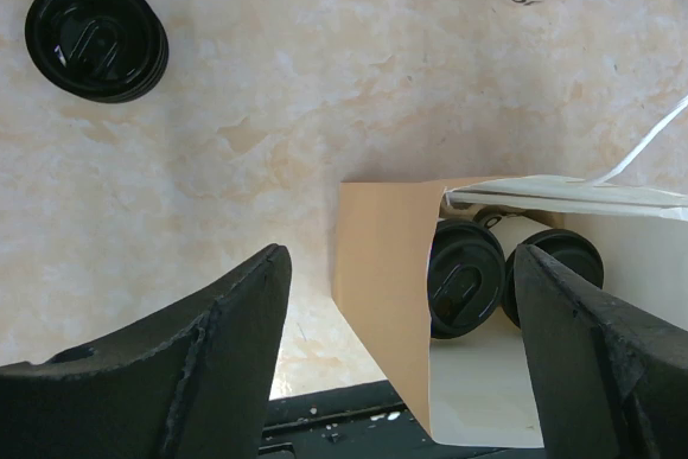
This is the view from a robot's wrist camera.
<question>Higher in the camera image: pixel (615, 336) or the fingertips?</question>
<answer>The fingertips.</answer>
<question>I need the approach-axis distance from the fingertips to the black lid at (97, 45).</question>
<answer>0.254 metres.</answer>
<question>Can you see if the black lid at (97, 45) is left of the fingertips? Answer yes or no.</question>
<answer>Yes.</answer>
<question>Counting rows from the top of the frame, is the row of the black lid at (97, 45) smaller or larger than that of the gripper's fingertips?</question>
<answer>Smaller.</answer>
